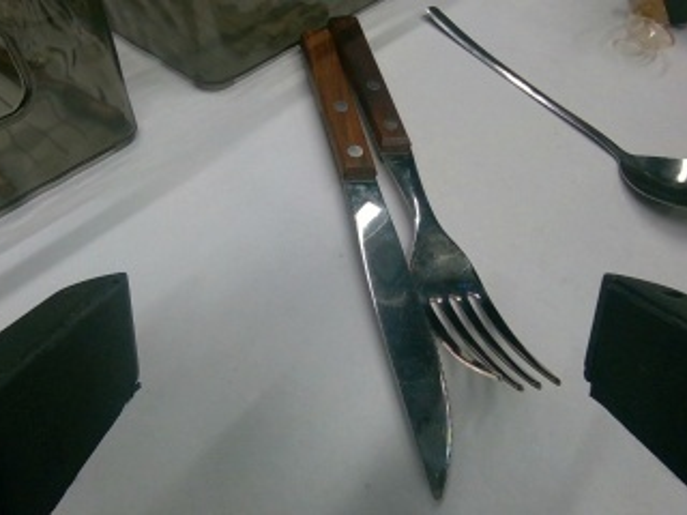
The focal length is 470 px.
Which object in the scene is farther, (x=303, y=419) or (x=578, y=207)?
(x=578, y=207)

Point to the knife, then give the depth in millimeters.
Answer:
(387,290), 148 millimeters

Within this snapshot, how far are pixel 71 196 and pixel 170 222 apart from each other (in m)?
0.039

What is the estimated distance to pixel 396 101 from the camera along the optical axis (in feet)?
0.708

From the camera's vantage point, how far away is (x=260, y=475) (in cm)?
11.8

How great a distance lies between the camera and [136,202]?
0.165 meters

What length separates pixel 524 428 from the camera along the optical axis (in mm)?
132

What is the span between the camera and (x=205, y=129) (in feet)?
0.628

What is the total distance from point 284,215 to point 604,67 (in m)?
0.199

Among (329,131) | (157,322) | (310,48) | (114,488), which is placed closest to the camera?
(114,488)

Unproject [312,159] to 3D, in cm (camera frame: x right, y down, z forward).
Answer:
(-1.3, -3.9, 18.7)

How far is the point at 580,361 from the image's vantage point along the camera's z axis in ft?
0.481

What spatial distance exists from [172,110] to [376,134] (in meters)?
0.088

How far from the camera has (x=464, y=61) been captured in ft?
0.793

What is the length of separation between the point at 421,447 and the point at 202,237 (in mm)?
97

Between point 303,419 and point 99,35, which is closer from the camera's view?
point 303,419

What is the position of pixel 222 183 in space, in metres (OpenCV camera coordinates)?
(-0.046, -0.028, 0.175)

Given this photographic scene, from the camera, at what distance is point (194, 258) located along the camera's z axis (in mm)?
154
